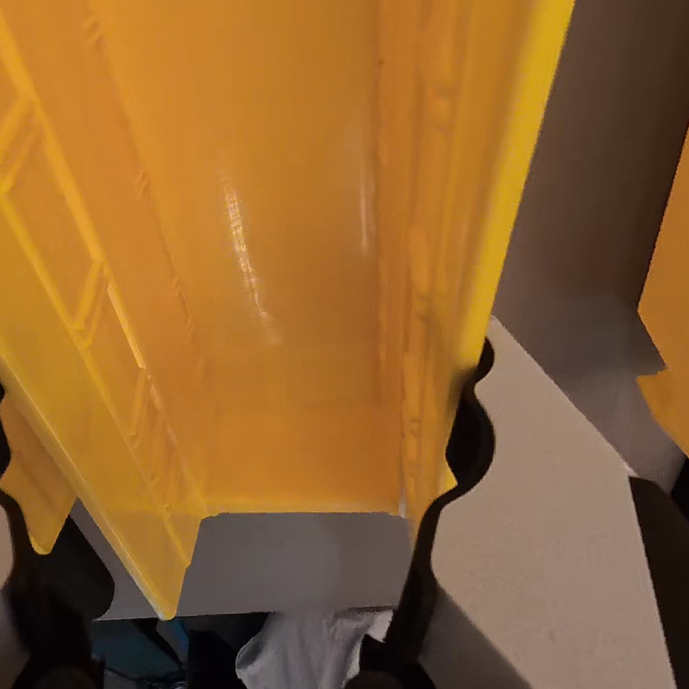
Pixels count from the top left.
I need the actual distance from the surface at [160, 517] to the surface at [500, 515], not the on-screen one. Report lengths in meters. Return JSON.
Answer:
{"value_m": 0.146}
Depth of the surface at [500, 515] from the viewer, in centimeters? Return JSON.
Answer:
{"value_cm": 8.4}
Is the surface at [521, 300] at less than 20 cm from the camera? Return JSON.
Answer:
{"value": false}
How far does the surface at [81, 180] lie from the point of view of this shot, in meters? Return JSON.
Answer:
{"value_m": 0.149}
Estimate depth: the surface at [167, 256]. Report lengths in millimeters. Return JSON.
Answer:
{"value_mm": 213}
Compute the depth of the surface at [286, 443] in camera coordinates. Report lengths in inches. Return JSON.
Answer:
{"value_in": 10.3}
